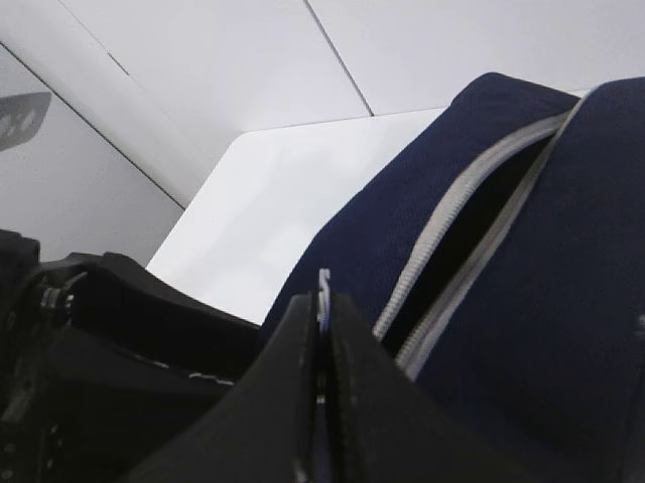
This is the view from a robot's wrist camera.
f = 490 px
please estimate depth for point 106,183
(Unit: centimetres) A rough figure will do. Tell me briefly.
The depth at point 106,183 is 109 cm.
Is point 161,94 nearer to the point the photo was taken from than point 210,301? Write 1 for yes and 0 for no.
0
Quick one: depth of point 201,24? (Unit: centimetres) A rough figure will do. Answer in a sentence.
From where the picture was taken, point 201,24 is about 65 cm away.
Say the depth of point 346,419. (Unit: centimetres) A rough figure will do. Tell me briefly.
The distance from the camera to point 346,419 is 7 cm.
